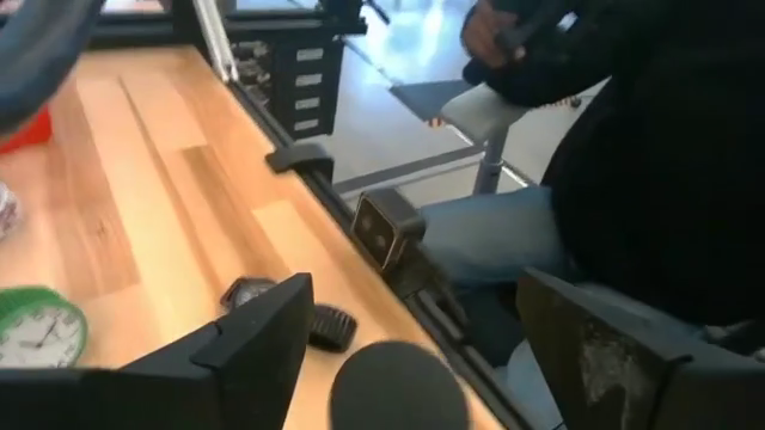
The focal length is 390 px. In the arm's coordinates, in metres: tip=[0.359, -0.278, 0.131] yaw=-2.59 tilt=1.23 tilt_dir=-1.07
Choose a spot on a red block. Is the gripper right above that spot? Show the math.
Red block: at (36, 133)
Where the gripper would land: (396, 361)
Offset right in the image ≈ -0.287 m
Offset up in the image ≈ 0.218 m
Image right, in the arm's axes = (cos(yaw), sin(yaw)) = (cos(-2.59), sin(-2.59)) = (-0.852, -0.524)
Image up, in the arm's axes = (-sin(yaw), cos(yaw)) = (0.524, -0.852)
Move = offset right * image right + offset up * image up = -0.287 * (-0.852, -0.524) + 0.218 * (0.524, -0.852) = (0.359, -0.035) m
Goal = tip + move = (0.359, -0.278) + (0.359, -0.035) = (0.718, -0.313) m
Length of the move = sqrt(0.359^2 + (-0.035)^2) = 0.361 m
Lined up (within 0.02 m)? 0.361 >= 0.02, so no
